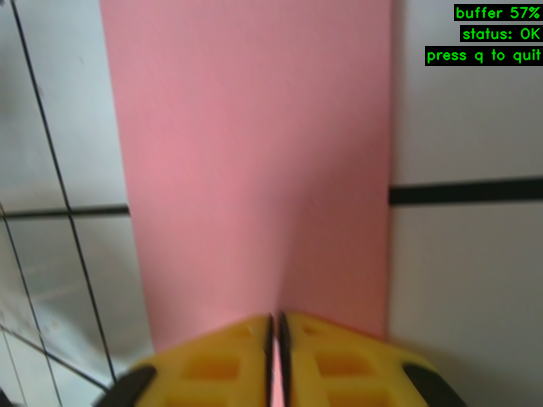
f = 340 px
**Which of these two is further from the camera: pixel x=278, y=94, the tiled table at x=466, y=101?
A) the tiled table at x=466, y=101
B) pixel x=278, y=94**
B)

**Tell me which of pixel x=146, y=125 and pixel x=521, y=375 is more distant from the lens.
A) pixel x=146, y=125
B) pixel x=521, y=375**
A)

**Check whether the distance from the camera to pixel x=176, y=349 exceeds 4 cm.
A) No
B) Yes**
B)

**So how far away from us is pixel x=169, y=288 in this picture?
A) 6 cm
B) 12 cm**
B)

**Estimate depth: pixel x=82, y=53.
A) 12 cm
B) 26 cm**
A)

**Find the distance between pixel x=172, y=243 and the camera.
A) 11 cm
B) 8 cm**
A)

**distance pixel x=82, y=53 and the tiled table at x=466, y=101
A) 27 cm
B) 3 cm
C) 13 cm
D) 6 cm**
C)

